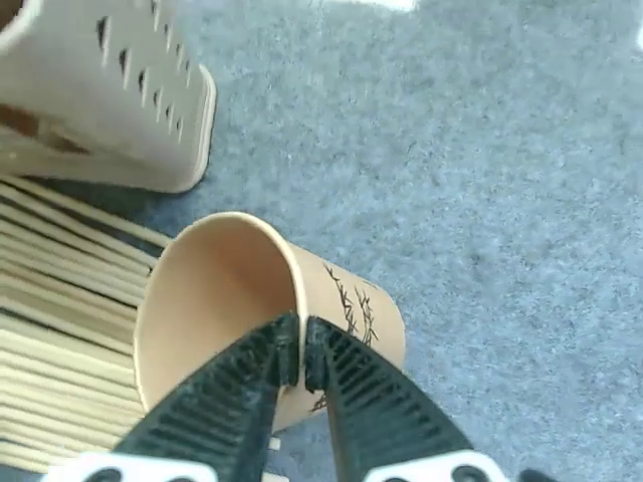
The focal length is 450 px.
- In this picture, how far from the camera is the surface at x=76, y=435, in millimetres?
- Estimated at 245 mm.
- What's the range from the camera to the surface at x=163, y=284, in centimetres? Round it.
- About 17 cm.
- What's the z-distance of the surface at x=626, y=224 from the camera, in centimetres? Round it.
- It's roughly 26 cm from the lens.
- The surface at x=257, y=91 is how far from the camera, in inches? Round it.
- Roughly 10 in from the viewpoint.
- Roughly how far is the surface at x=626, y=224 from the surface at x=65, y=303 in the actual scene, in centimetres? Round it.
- Roughly 32 cm in a straight line.
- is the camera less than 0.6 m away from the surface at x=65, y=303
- Yes
